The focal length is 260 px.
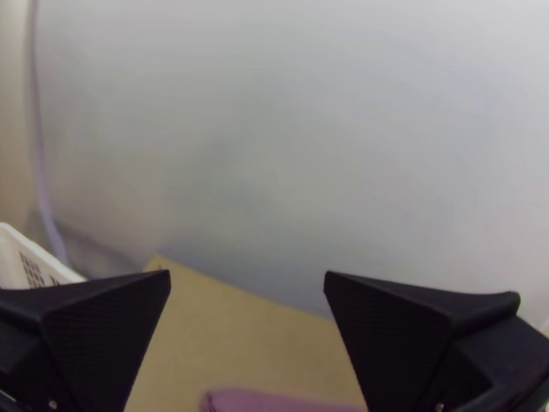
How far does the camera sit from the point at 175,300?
1.419 feet

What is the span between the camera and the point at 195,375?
33.1cm

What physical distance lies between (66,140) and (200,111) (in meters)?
0.350

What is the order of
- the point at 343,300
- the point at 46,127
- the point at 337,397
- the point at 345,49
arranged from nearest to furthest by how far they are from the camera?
the point at 343,300 → the point at 345,49 → the point at 337,397 → the point at 46,127

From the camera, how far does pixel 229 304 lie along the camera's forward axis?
1.528ft

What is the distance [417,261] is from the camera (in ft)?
1.635

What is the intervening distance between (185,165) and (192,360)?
337 mm

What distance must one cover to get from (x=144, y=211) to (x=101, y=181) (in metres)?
0.126

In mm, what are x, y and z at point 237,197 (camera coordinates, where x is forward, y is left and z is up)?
(476, 67, 16)

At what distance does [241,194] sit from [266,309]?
225mm

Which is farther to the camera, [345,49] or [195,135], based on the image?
[195,135]

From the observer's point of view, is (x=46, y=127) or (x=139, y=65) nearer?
(x=139, y=65)

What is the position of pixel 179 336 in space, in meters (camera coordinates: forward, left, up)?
(0.377, 0.153, -0.218)

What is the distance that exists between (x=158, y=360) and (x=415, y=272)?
537mm

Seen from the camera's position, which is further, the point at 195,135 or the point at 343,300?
the point at 195,135

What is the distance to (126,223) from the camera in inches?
21.60

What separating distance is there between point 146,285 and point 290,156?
0.366m

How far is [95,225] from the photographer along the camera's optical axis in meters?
0.570

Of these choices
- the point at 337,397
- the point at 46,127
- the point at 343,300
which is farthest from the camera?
the point at 46,127

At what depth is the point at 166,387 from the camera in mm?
298

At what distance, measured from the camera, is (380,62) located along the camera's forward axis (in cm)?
31.8

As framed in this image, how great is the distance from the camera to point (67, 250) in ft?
2.140

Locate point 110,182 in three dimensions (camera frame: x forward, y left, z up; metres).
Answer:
(0.493, 0.354, 0.053)
